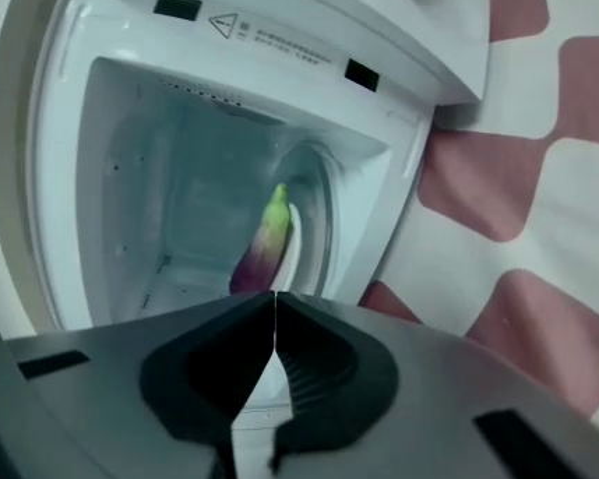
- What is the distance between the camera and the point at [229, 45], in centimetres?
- 6.8 cm from the camera.
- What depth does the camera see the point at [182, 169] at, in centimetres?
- The depth is 30.4 cm.
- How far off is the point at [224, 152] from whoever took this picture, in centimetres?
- 31.6 cm.
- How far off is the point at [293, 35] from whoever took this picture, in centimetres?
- I'd say 7.3 cm.
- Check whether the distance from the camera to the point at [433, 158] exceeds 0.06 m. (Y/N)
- Y
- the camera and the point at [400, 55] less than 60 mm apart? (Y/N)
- N
